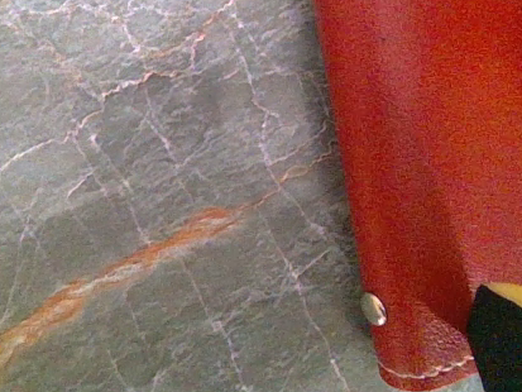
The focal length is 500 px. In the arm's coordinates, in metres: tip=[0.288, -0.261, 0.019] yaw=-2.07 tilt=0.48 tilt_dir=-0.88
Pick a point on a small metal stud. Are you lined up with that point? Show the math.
Small metal stud: pixel (373, 309)
Where the gripper would land: (216, 295)
Gap right in the image ≈ 0.029 m
Gap up in the image ≈ -0.001 m
Image right, in the arm's axes = (cos(yaw), sin(yaw)) = (cos(-2.07), sin(-2.07)) = (-0.479, -0.878)
Image up, in the arm's axes = (-sin(yaw), cos(yaw)) = (0.878, -0.479)
Move = gap right * image right + gap up * image up = 0.029 * (-0.479, -0.878) + (-0.001) * (0.878, -0.479) = (-0.015, -0.025) m
New position = tip + move = (0.288, -0.261) + (-0.015, -0.025) = (0.273, -0.286) m
Distance to move = sqrt((-0.015)^2 + (-0.025)^2) = 0.029 m
Lined up (within 0.02 m)? 0.029 >= 0.02, so no
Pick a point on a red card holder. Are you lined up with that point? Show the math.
Red card holder: pixel (485, 168)
Where the gripper would land: (216, 295)
Gap right in the image ≈ 0.050 m
Gap up in the image ≈ 0.026 m
Image right, in the arm's axes = (cos(yaw), sin(yaw)) = (cos(-2.07), sin(-2.07)) = (-0.479, -0.878)
Image up, in the arm's axes = (-sin(yaw), cos(yaw)) = (0.878, -0.479)
Move = gap right * image right + gap up * image up = 0.050 * (-0.479, -0.878) + 0.026 * (0.878, -0.479) = (-0.001, -0.056) m
New position = tip + move = (0.288, -0.261) + (-0.001, -0.056) = (0.287, -0.317) m
Distance to move = sqrt((-0.001)^2 + (-0.056)^2) = 0.056 m
Lined up (within 0.02 m)? 0.056 >= 0.02, so no
